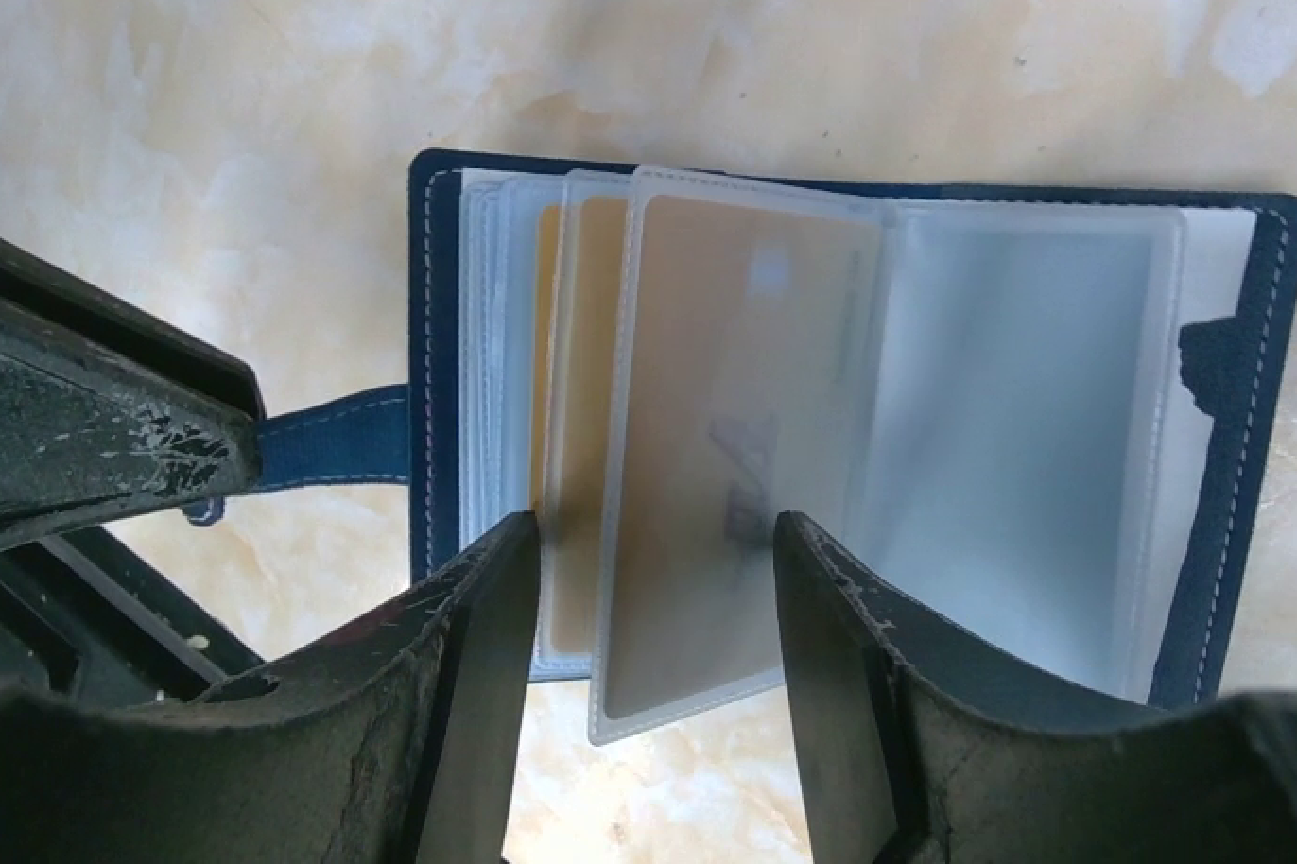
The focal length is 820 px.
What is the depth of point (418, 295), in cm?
14.2
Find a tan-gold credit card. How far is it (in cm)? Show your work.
Position in the image: (753, 301)
Endpoints: (719, 689), (763, 201)
Size in pixels = sqrt((763 - 719)^2 + (689 - 201)^2) = 490 px
Physical size: about 9.3 cm
Depth = focal length * physical size / size in pixels = 820 * 9.3 / 490 = 15.6 cm
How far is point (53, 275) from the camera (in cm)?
11.8
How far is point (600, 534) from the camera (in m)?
0.144
